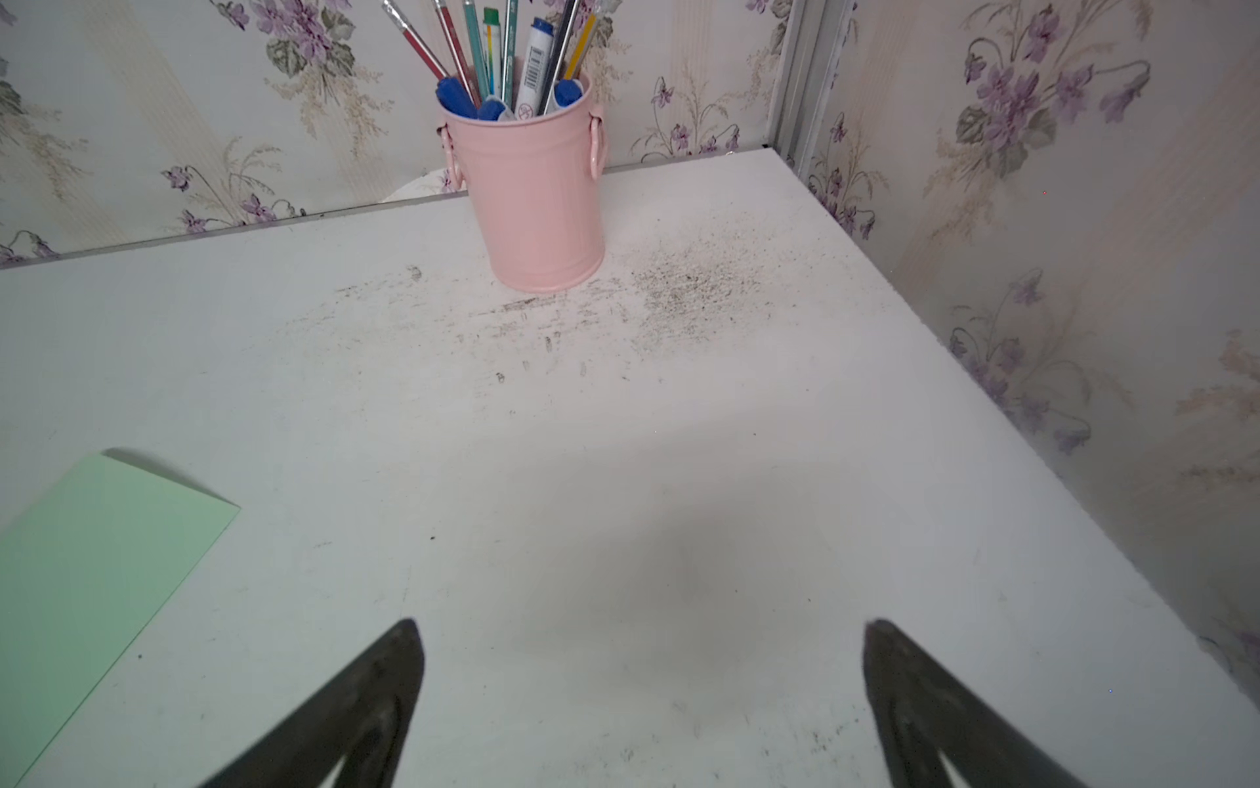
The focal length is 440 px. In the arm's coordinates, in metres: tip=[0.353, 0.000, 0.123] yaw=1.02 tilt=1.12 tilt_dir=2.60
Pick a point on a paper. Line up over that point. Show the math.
Paper: at (125, 540)
Where the gripper would land: (642, 698)
Error right in the picture: about -0.272 m
Error up in the picture: about 0.062 m
Picture right, in the arm's axes = (cos(yaw), sin(yaw)) = (cos(1.02), sin(1.02)) = (0.523, 0.852)
Picture up, in the arm's axes = (-sin(yaw), cos(yaw)) = (-0.852, 0.523)
Move = error right * picture right + error up * picture up = -0.272 * (0.523, 0.852) + 0.062 * (-0.852, 0.523) = (-0.195, -0.199) m
New position = tip + move = (0.353, 0.000) + (-0.195, -0.199) = (0.158, -0.199) m
Length of the move = sqrt((-0.195)^2 + (-0.199)^2) = 0.279 m
Lined up before moving (within 0.02 m)? 0.279 >= 0.02, so no
